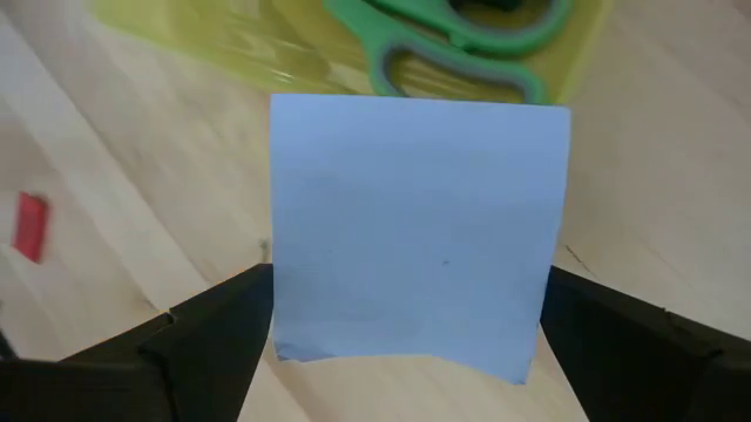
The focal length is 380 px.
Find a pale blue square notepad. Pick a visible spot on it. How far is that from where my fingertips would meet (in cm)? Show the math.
Where the fingertips would meet: at (408, 279), depth ≈ 10.9 cm
Pale blue square notepad: at (418, 229), depth ≈ 9.6 cm
Ahead = object depth - fingertip depth = 9.6 - 10.9 = -1.3 cm
Right of the fingertips ≈ 0.1 cm
Down from the fingertips ≈ -1.5 cm
Straight-line distance = √(ahead² + right² + down²) = √((-1.3)² + 0.1² + (-1.5)²) = 2.0 cm
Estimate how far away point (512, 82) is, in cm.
14.2
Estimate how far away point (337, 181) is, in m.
0.096
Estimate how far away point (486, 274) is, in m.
0.097
